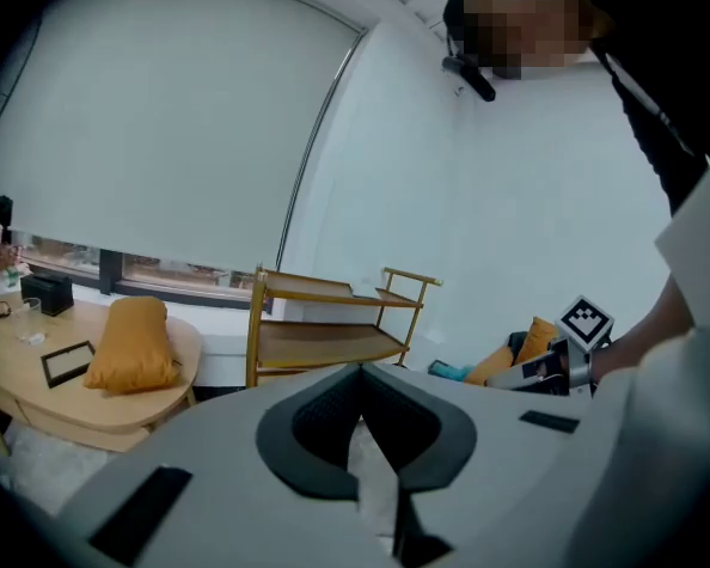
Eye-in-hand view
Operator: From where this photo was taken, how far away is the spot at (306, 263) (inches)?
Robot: 30.7 inches
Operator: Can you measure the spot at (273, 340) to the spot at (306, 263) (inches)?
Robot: 13.8 inches
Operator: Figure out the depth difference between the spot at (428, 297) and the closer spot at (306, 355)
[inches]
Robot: 29.9 inches
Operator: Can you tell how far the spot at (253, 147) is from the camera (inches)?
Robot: 25.7 inches
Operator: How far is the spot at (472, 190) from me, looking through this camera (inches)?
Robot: 42.9 inches
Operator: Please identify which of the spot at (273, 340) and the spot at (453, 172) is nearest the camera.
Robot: The spot at (273, 340)
